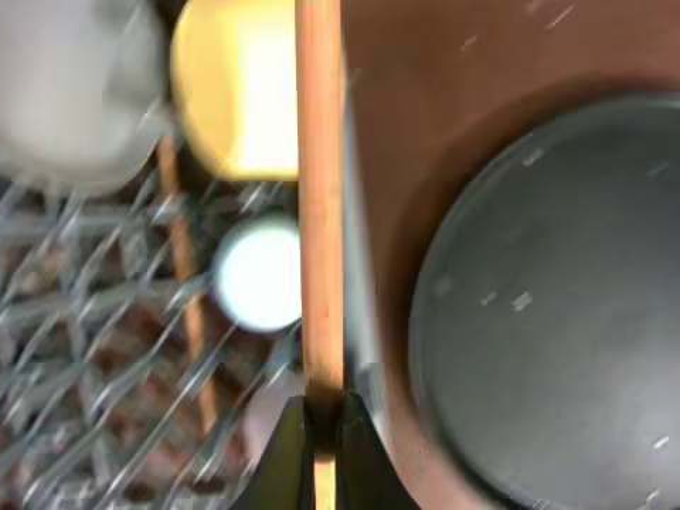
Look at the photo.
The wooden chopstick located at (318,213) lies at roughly 8 cm from the camera.
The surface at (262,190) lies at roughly 34 cm from the camera.
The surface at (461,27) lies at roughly 35 cm from the camera.
